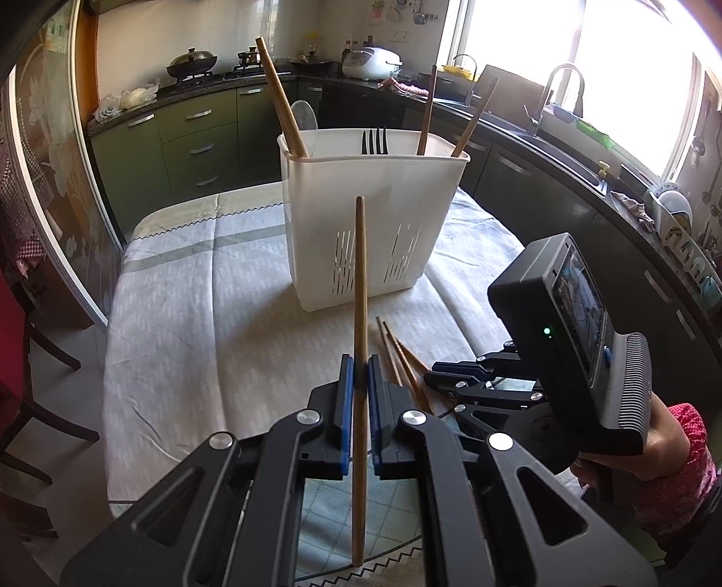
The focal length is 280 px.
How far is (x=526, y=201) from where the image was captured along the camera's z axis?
2.455 ft

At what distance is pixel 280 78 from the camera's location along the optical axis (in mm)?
1223

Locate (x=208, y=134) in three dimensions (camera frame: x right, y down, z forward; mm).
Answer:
(-859, -923, 1222)

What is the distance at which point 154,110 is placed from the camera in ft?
2.933

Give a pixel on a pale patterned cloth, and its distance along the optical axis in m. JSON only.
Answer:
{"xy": [203, 316], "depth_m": 0.251}

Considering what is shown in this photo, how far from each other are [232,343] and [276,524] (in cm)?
22.0

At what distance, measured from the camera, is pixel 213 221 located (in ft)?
1.156

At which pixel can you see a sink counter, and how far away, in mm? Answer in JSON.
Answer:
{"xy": [563, 149], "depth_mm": 890}

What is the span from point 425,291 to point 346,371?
0.218 metres

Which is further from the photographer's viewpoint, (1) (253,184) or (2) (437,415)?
(1) (253,184)

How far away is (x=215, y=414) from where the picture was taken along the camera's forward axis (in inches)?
7.58

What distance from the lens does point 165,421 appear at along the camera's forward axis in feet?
0.583

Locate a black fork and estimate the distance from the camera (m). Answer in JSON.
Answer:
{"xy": [378, 147], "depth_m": 0.219}

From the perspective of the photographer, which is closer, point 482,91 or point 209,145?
point 482,91

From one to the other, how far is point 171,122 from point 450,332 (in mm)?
1637

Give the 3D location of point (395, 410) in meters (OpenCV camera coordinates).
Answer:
(0.012, 0.039, 0.089)

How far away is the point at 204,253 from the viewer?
0.308 meters

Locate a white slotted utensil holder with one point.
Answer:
[365, 216]

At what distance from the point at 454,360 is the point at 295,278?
0.555 feet

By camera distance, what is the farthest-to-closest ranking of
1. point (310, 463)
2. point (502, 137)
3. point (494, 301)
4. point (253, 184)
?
1. point (253, 184)
2. point (502, 137)
3. point (494, 301)
4. point (310, 463)

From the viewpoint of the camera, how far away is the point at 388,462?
68 mm
